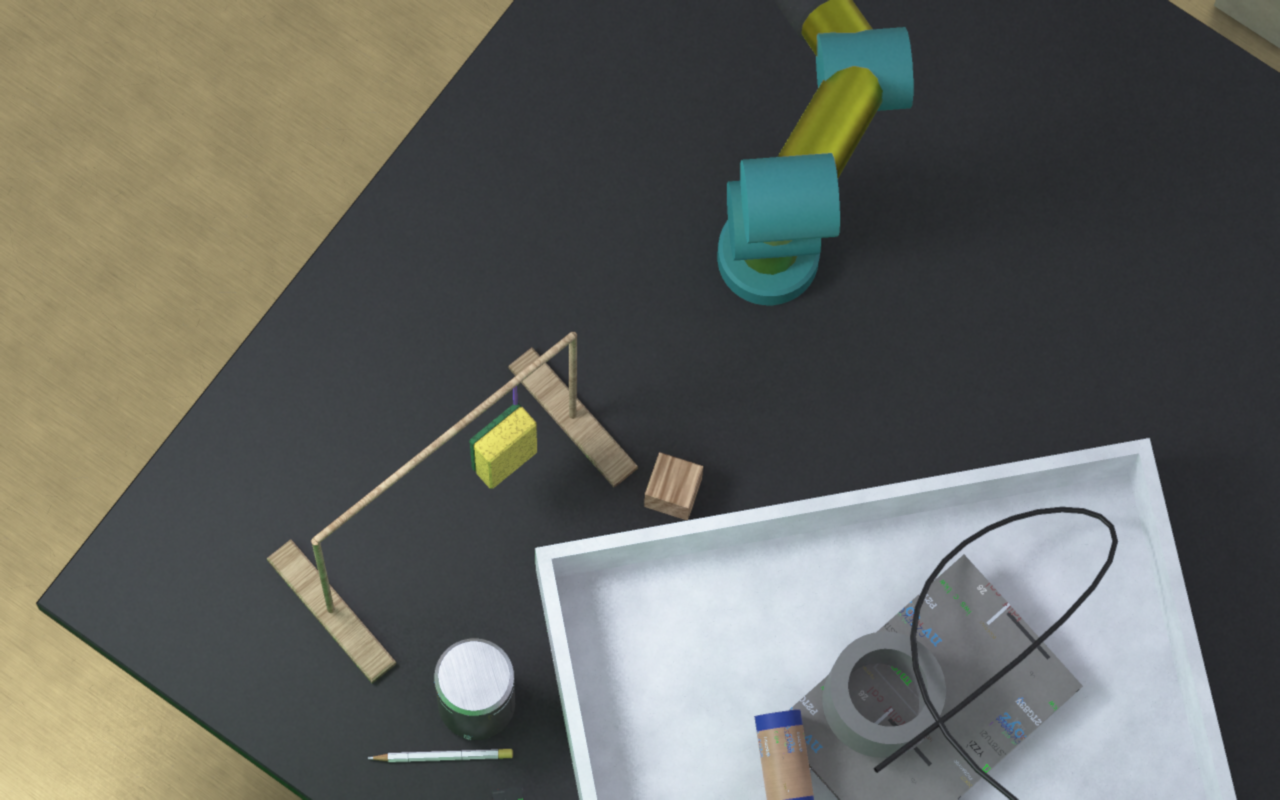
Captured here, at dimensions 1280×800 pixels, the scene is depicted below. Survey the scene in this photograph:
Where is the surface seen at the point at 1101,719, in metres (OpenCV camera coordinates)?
(0.442, 0.306, 3.783)

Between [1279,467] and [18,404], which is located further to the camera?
[18,404]

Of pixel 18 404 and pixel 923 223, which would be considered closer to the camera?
pixel 923 223

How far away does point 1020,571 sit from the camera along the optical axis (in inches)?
150.68

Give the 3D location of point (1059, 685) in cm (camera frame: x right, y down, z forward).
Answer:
(40.0, 27.2, 376.7)

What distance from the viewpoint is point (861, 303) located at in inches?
154.02

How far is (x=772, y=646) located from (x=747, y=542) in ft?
0.346

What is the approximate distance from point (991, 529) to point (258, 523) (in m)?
0.709

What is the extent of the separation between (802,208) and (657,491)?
1.209 ft

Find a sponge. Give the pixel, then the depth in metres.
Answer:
(503,445), 3.661 metres

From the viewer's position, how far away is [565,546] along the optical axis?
147.73 inches

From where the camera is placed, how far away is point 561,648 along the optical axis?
3.722m

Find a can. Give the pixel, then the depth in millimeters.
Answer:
[475,689], 3672 millimeters

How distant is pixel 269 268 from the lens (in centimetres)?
464.8

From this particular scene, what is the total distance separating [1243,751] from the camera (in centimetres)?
377.9

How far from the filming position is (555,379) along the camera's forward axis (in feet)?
12.696

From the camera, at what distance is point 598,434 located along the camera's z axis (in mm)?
3853

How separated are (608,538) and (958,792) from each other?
0.410m

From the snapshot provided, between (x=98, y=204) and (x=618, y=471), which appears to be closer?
(x=618, y=471)
